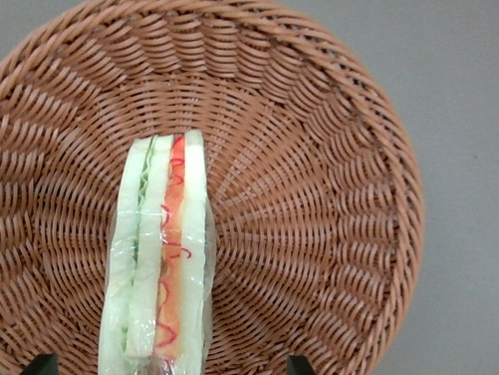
Q1. Turned upside down by a half turn, would the image show the sandwich @ 160,281 in its right half?
A1. yes

Q2. Should a rope on the sandwich @ 160,281 be pulled leftwards to centre it in the frame?
A2. no

Q3. In standard image coordinates, is the x value of the basket @ 331,243 less than half the image width?
A3. no

